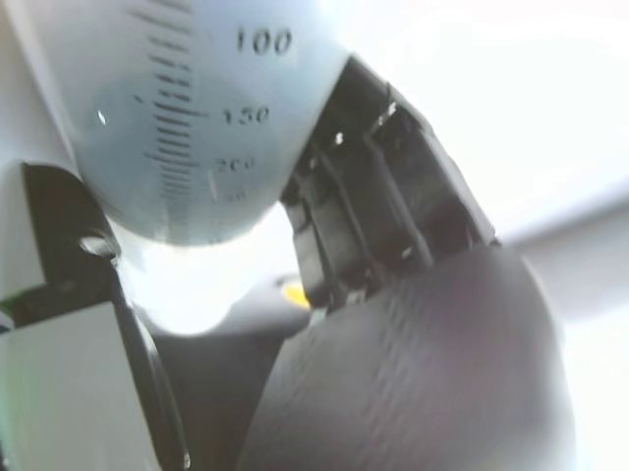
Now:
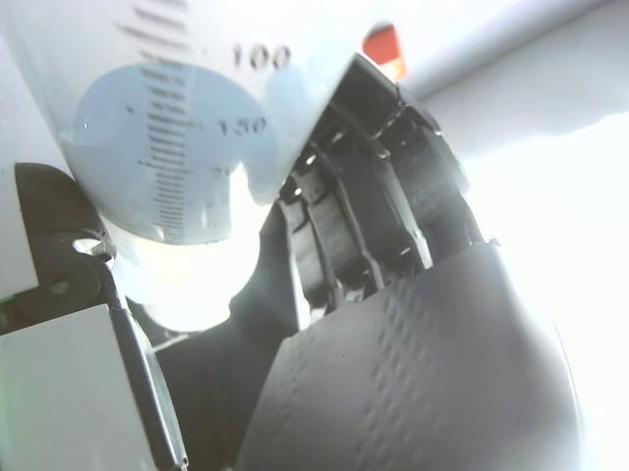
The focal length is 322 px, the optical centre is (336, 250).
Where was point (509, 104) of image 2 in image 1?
[582, 275]
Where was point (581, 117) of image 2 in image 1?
out of view
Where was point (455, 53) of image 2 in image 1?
[520, 231]
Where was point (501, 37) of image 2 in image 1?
[565, 219]
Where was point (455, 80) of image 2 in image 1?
[521, 248]
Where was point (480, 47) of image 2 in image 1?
[544, 226]
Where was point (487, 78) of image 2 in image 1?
[555, 249]
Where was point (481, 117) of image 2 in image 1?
[553, 285]
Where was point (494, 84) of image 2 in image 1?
[563, 255]
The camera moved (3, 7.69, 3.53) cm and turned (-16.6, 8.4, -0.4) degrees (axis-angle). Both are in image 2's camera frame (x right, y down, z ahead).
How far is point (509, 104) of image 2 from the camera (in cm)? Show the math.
Same point in image 1: (582, 275)
Lens distortion: small
With the camera's turn undone = (582, 275) rotated by (16.6, -8.4, 0.4) degrees = (518, 184)
Disparity in y = 184 - 104 = 80 px
Pixels from centre = 184 - 250 = -66 px
Depth = (focal length * move down - pixels from centre * move ahead) / disparity = (322 * 7.69 - (-66) * 3.53) / 80 = (2476.18 - (-232.98)) / 80 = 2709.16 / 80 = 33.9 cm
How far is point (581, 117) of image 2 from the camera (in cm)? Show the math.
Same point in image 1: out of view, so can't triangulate
Depth by eye: about 29.9 cm
